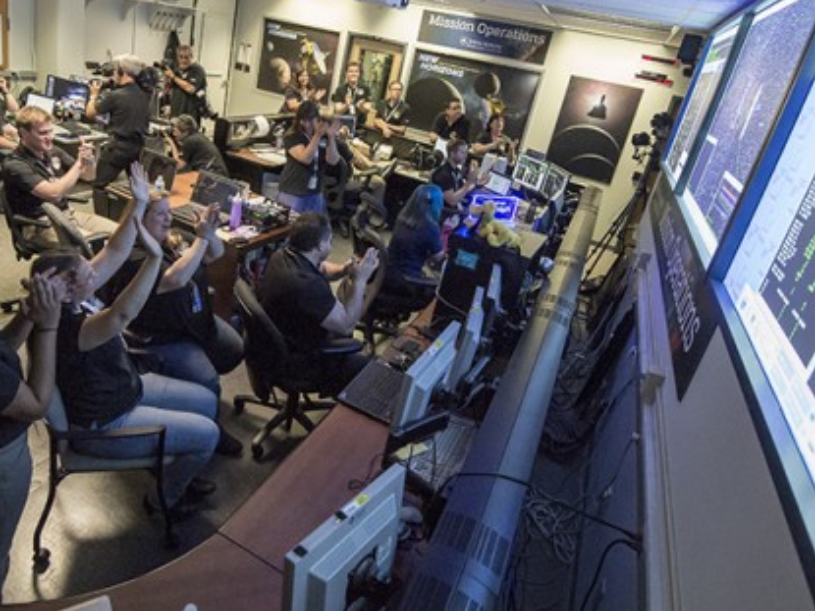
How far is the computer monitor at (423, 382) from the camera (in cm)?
172.1
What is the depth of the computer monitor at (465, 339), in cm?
212.9
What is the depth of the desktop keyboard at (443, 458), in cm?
213.1
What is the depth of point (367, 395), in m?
2.42
